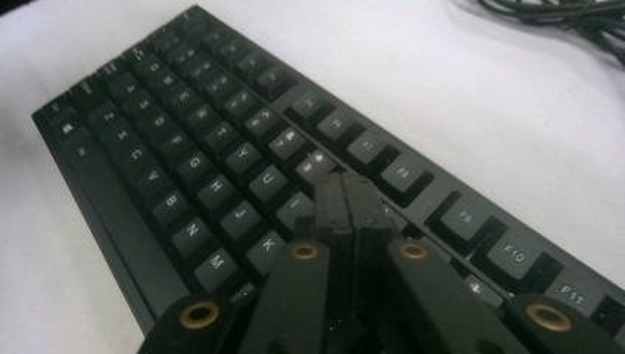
Subtracting the depth of the spot at 526,73 from that of the spot at 345,15 gives two inches.
The camera's distance to the spot at 164,214 comes out to five inches.
The camera depth at the spot at 92,148 is seven inches.
The estimated depth of the spot at 569,170 from the camera is six inches.
